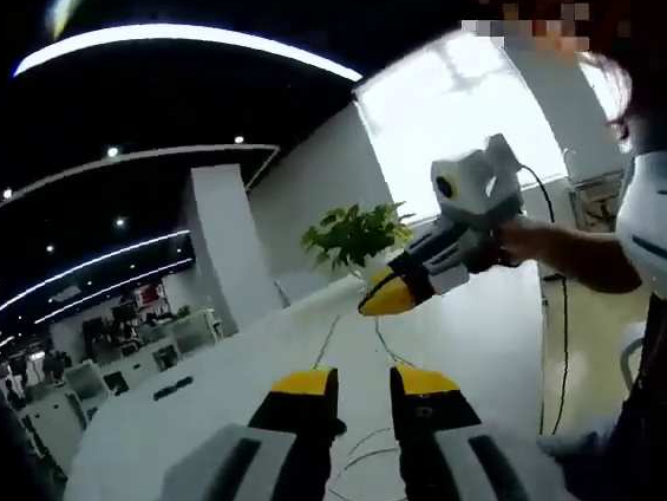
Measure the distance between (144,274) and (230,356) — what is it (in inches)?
203.31

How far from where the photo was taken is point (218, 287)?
275.1cm

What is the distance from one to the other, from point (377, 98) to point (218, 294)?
2.931 m

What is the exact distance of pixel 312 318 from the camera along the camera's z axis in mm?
838

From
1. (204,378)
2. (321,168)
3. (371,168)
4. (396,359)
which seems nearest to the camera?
(396,359)

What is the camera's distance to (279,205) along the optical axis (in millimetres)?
3699

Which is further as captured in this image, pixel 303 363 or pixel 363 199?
pixel 363 199

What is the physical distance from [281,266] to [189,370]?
3.311 metres

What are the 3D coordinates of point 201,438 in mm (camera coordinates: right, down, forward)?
(-217, 288, 264)

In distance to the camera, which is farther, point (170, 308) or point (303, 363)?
point (170, 308)

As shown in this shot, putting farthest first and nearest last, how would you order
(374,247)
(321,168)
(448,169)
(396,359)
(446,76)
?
(321,168) → (446,76) → (374,247) → (396,359) → (448,169)

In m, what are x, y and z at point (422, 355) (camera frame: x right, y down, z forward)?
(0.125, 0.151, 0.321)

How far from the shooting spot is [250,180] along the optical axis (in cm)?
380.9

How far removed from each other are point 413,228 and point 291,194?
1.858 metres

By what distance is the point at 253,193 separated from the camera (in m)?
4.110

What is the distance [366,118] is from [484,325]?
8.957 feet

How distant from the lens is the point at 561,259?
0.181 metres

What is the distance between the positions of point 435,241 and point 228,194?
3262mm

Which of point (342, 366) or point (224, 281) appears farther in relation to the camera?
point (224, 281)

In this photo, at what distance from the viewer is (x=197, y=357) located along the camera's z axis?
83.1 cm

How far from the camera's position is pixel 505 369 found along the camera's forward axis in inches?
7.75

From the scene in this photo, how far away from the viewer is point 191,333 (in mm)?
1944

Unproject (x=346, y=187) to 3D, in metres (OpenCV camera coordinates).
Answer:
(0.145, -0.738, 2.853)
